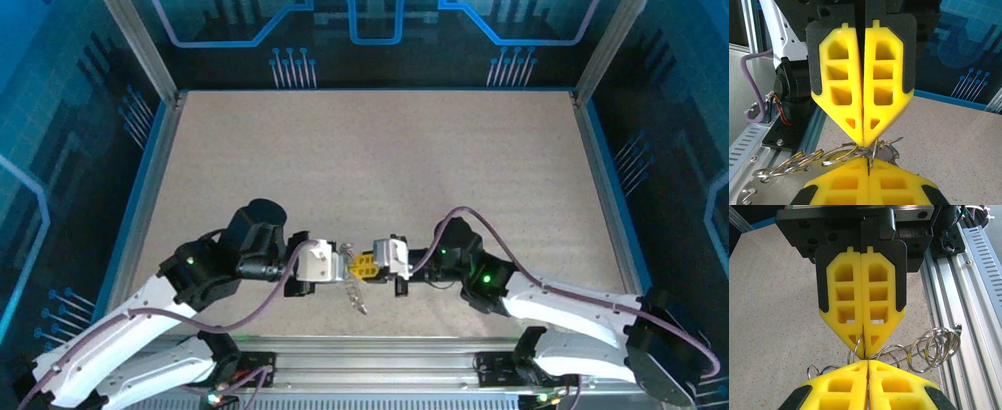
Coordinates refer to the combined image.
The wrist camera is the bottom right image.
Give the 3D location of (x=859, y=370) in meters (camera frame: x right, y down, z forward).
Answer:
(-0.003, 0.029, 0.076)

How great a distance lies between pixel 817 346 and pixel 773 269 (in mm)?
335

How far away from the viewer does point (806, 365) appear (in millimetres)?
355

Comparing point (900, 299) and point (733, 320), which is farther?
point (733, 320)

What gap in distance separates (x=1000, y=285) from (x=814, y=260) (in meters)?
0.342

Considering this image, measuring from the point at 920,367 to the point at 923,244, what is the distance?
0.231 metres

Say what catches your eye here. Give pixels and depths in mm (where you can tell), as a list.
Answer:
- aluminium rail (968, 290): 323 mm
- keyring (897, 353)

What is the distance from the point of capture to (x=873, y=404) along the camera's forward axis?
5.3cm

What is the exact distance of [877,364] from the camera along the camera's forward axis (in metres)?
0.082

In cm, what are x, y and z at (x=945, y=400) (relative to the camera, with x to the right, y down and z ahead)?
(2.7, 3.1, 5.5)

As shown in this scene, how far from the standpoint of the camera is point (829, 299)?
0.095 m

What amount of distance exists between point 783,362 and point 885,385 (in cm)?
37.2

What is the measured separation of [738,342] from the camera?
1.451ft

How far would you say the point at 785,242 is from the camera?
59.0 centimetres

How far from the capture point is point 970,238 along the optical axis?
37.3 cm

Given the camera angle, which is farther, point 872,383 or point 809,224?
point 809,224

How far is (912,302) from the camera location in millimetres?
346

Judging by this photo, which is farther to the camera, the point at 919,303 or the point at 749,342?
the point at 749,342
